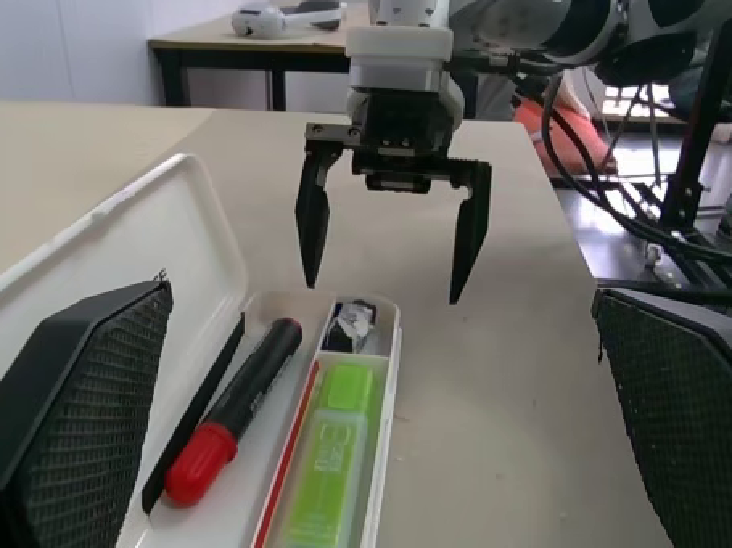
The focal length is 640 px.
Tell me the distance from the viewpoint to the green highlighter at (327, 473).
249 mm
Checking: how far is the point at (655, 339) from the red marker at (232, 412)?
209 mm
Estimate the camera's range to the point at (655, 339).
87 mm
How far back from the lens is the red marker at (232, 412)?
266 mm
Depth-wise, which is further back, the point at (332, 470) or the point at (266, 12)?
The point at (266, 12)
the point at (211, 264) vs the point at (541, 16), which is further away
The point at (541, 16)
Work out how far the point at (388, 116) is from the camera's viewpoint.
333 mm
